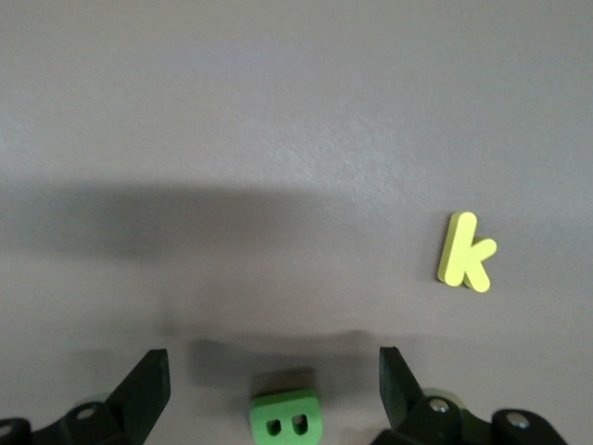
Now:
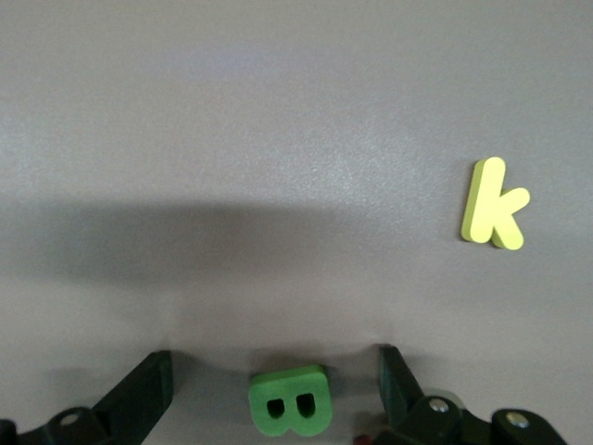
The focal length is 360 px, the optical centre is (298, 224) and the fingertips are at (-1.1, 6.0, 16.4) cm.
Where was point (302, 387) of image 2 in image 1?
[296, 409]
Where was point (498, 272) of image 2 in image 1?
[468, 309]
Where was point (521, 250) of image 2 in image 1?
[487, 292]
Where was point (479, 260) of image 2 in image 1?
[452, 299]
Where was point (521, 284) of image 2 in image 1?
[487, 319]
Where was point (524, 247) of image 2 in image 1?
[490, 290]
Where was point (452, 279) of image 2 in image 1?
[429, 313]
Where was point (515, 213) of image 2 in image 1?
[484, 261]
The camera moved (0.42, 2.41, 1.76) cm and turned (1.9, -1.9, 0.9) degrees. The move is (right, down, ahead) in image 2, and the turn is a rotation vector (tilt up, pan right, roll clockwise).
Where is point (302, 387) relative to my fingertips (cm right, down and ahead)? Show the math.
In image 1: (296, 409)
Lens distortion: small
Without the rotation = (296, 409) rotated by (-1.9, 1.9, -0.9) degrees = (311, 424)
Shift in y = 424 - 387 = 37 px
Pixels from centre = 424 - 224 = 200 px
Depth = (focal length × move down - pixels from centre × move ahead) / shift = (360 × 2.41 - 200 × 1.76) / 37 = (867.6 - 352) / 37 = 515.6 / 37 = 13.9 cm
Right of the camera = (x - centre x) × depth / focal length = (302 - 298) × 13.9 / 360 = 0.2 cm
Down from the camera = (y - centre y) × depth / focal length = (387 - 224) × 13.9 / 360 = 6.3 cm
From the fingertips = (right, down, depth) - fingertips = (0.2, 6.3, 13.9) - (-1.1, 6.0, 16.4) = (1.3, 0.3, -2.5) cm
Between the fingers? maybe
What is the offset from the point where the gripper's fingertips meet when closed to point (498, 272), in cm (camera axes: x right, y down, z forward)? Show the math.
In image 1: (468, 309)
Lens distortion: small
Without the rotation = (468, 309) rotated by (-1.9, 1.9, -0.9) degrees = (486, 320)
Shift in y = 320 - 272 = 48 px
Pixels from centre = 320 - 224 = 96 px
Depth = (focal length × move down - pixels from centre × move ahead) / shift = (360 × 2.41 - 96 × 1.76) / 48 = (867.6 - 168.96) / 48 = 698.64 / 48 = 14.6 cm
Right of the camera = (x - centre x) × depth / focal length = (498 - 298) × 14.6 / 360 = 8.1 cm
Down from the camera = (y - centre y) × depth / focal length = (272 - 224) × 14.6 / 360 = 1.9 cm
From the fingertips = (right, down, depth) - fingertips = (8.1, 1.9, 14.6) - (-1.1, 6.0, 16.4) = (9.2, -4.1, -1.8) cm
Between the fingers? no
